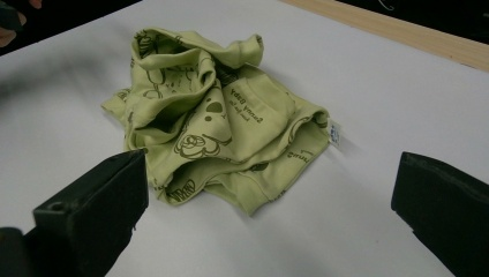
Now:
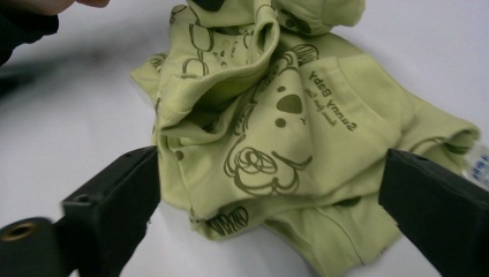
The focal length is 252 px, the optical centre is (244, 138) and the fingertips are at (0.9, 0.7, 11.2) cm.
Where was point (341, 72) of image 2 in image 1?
[249, 86]
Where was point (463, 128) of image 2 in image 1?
[317, 110]
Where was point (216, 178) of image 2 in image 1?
[169, 157]
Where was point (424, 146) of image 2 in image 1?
[298, 124]
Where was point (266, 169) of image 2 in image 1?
[199, 143]
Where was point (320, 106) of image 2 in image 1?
[238, 110]
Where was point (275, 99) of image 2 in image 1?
[205, 106]
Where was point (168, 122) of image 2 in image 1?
[139, 125]
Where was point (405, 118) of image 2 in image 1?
[289, 110]
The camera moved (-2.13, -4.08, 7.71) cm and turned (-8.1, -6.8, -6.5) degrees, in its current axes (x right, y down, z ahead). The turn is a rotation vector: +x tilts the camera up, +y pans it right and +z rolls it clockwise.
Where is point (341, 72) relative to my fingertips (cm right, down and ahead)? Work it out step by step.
In image 1: (249, 86)
Lens distortion: small
Corrected for the turn = (249, 86) rotated by (8.1, 6.8, 6.5) degrees = (288, 49)
Disparity in x = 288 - 341 = -53 px
Pixels from centre = 288 - 244 = 44 px
Depth = (focal length * move right - pixels from centre * move ahead) / disparity = (252 * (-2.13) - 44 * 7.71) / (-53) = (-536.76 - 339.24) / (-53) = -876 / (-53) = 16.5 cm
Right of the camera ≈ 6.5 cm
Down from the camera ≈ -4.4 cm
From the fingertips = (right, down, depth) - fingertips = (6.5, -4.4, 16.5) - (0.9, 0.7, 11.2) = (5.6, -5.1, 5.3) cm
Is that point where the fingertips would close? no
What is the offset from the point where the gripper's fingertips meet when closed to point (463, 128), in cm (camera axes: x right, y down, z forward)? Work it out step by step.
In image 1: (317, 110)
Lens distortion: small
Corrected for the turn = (317, 110) rotated by (8.1, 6.8, 6.5) degrees = (358, 82)
Disparity in x = 358 - 463 = -105 px
Pixels from centre = 358 - 244 = 114 px
Depth = (focal length * move right - pixels from centre * move ahead) / disparity = (252 * (-2.13) - 114 * 7.71) / (-105) = (-536.76 - 878.94) / (-105) = -1415.7 / (-105) = 13.5 cm
Right of the camera ≈ 11.9 cm
Down from the camera ≈ -0.5 cm
From the fingertips = (right, down, depth) - fingertips = (11.9, -0.5, 13.5) - (0.9, 0.7, 11.2) = (11.0, -1.2, 2.3) cm
Is that point where the fingertips would close? no
